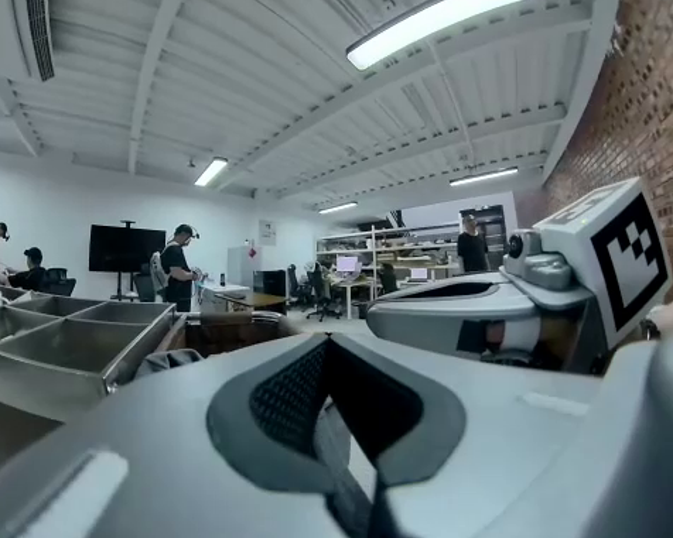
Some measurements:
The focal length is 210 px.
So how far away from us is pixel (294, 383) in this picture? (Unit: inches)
~3.4 in
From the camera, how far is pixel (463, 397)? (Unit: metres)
~0.057 m
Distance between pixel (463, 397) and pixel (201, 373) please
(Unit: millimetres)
~86 mm
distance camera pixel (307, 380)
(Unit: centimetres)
~9.5 cm
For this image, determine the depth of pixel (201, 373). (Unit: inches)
~2.7 in
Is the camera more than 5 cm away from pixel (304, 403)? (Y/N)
Y
